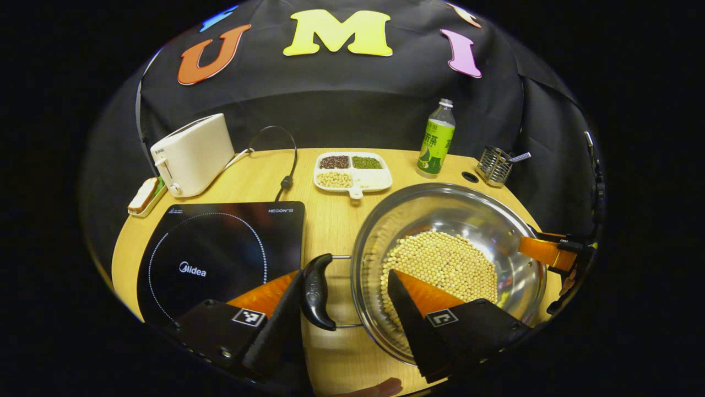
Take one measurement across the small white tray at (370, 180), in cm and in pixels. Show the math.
Real size ≈ 15.5 cm
Edge pixels: (313, 175), (390, 175)
Apparent size = 390 - 313 = 77 px
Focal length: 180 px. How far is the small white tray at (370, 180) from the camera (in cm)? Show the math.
Depth = focal length × real size / apparent size = 180 × 15.5 / 77 = 36.2 cm
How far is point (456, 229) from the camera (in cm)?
22.0
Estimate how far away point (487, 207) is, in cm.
19.7
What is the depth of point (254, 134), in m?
0.486
